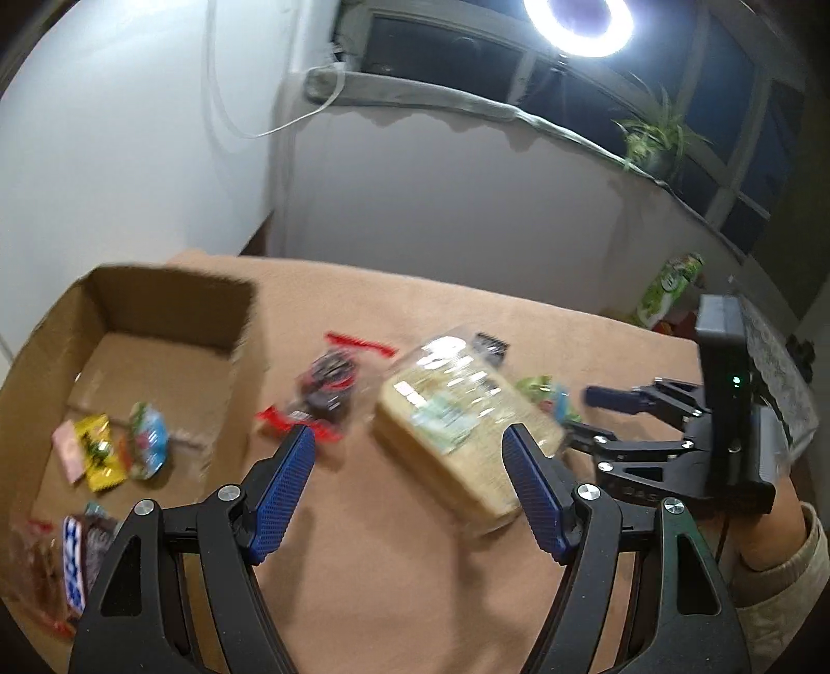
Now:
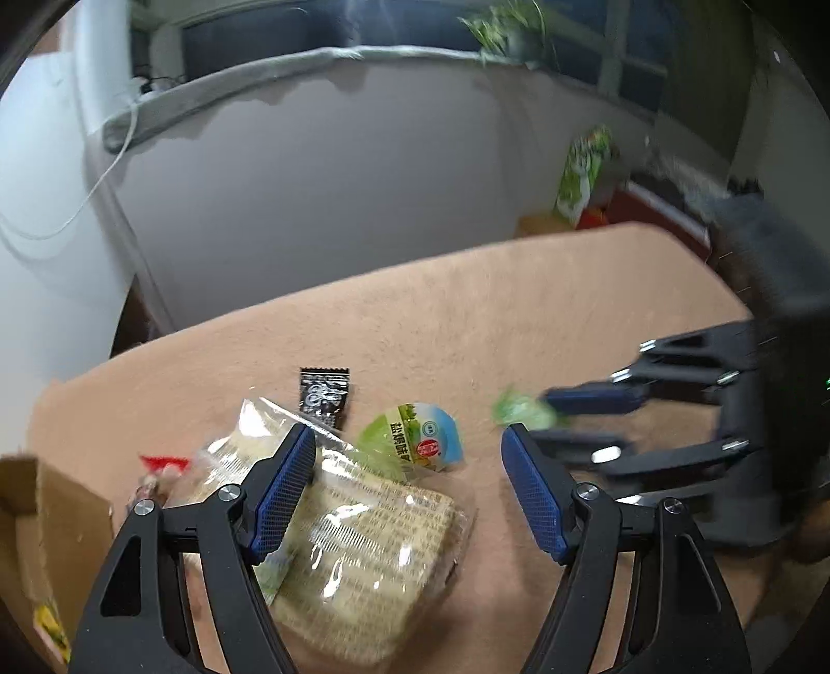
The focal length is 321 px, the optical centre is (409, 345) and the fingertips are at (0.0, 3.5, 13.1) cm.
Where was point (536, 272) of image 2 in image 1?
[618, 344]
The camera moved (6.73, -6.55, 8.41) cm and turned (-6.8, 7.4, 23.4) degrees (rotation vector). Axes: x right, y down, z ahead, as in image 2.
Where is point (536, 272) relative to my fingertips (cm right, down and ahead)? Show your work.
Same point in image 1: (618, 344)
Lens distortion: too large to triangulate
Depth by eye: about 25.1 cm
Right of the camera: about 10.7 cm
Down from the camera: about -6.1 cm
Offset = (right, down, depth) - fingertips = (10.7, -6.1, 25.1) - (0.0, 3.5, 13.1) = (10.7, -9.6, 12.0) cm
Between the fingers? no
